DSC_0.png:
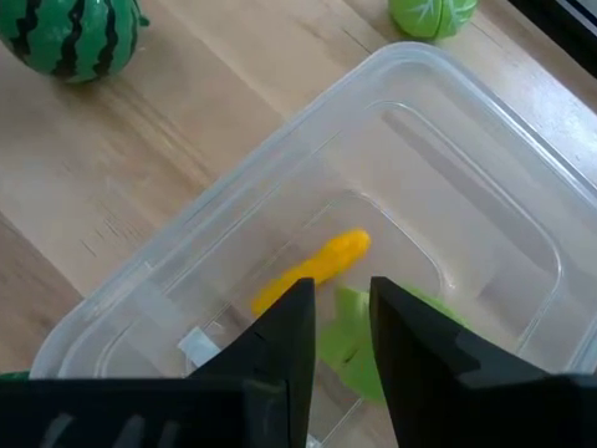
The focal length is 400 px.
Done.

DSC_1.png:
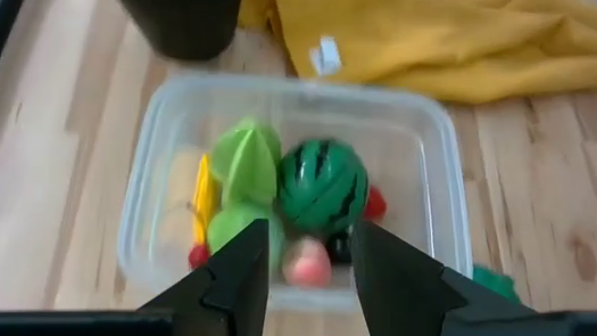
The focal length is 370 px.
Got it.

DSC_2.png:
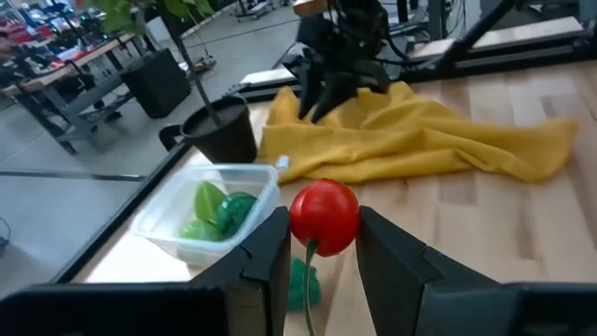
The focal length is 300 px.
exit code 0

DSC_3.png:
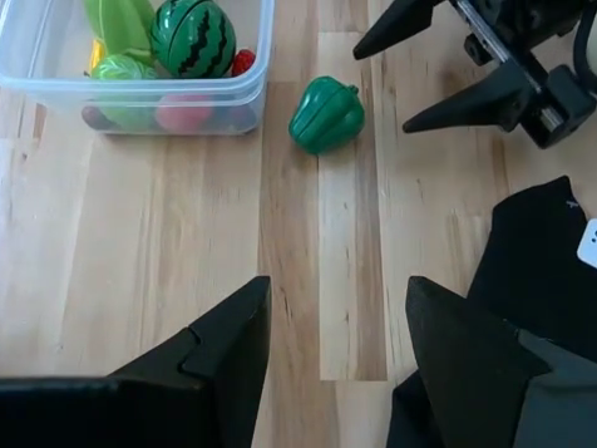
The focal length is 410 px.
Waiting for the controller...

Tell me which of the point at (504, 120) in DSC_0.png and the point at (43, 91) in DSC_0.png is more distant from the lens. The point at (43, 91) in DSC_0.png.
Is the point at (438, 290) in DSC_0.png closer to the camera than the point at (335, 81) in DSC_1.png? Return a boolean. True
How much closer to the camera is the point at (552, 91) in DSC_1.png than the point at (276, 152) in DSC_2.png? 6.9 inches.
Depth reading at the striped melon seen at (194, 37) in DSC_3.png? 11.1 inches.
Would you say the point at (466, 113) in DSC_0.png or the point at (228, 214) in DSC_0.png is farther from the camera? The point at (466, 113) in DSC_0.png.
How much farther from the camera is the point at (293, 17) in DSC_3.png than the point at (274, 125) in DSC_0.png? 5.0 inches.
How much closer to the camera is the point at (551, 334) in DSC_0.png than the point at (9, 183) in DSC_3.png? 3.9 inches.
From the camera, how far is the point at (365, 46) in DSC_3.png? 11.4 inches.
